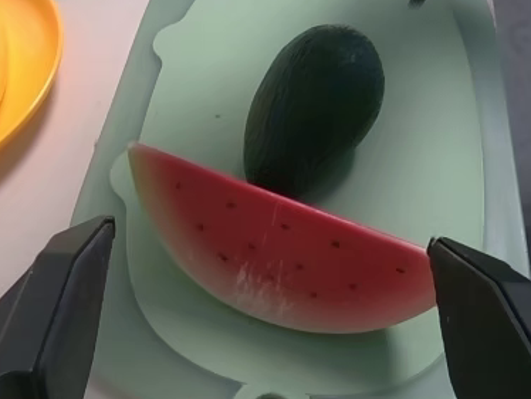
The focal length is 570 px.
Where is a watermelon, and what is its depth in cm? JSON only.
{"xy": [269, 263], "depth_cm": 21.1}
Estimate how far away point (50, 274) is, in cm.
9.7
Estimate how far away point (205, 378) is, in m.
0.229
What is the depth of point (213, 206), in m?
0.207
